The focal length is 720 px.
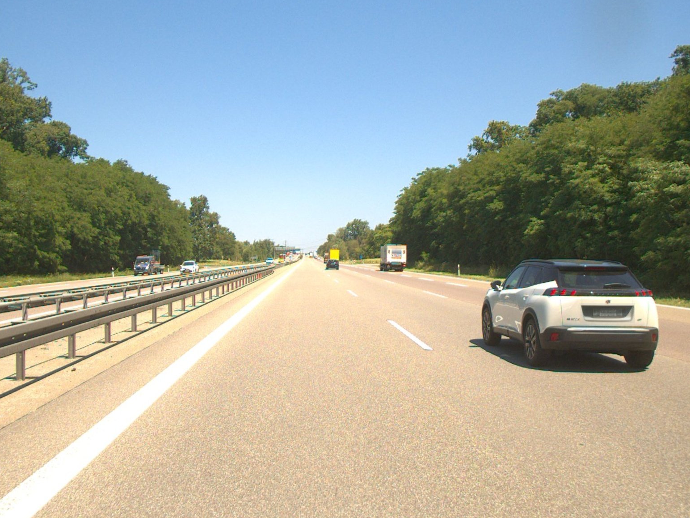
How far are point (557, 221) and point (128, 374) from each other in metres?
53.1

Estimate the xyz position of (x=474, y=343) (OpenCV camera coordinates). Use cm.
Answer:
(240, 149, 1343)

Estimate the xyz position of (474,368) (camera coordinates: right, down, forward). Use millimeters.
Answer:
(1875, 1503, 10511)

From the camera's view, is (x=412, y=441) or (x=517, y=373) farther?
(x=517, y=373)

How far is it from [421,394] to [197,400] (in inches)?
101

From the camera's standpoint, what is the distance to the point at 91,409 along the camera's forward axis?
23.9 feet

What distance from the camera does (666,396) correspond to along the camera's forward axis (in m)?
8.50

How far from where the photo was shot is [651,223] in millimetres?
38720

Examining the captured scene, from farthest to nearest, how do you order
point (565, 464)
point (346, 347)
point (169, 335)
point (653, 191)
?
point (653, 191) > point (169, 335) > point (346, 347) > point (565, 464)

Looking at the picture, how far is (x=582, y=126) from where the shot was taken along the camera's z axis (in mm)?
58340

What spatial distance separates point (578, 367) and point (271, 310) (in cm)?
1311

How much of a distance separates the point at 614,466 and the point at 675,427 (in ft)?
5.61

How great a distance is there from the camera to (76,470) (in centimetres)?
519

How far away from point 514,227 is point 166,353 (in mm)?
66852

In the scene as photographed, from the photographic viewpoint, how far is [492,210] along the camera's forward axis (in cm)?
6977

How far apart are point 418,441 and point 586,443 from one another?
1.43 m

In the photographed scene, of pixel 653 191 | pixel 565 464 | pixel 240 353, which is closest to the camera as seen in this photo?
pixel 565 464

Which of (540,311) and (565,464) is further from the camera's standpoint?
(540,311)

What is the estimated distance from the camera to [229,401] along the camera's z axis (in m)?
7.69

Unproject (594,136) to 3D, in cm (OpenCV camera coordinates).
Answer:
(1905, -892, 5571)

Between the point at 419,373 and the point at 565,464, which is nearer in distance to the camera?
the point at 565,464

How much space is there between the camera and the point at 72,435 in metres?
6.20

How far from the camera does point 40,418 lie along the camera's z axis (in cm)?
685
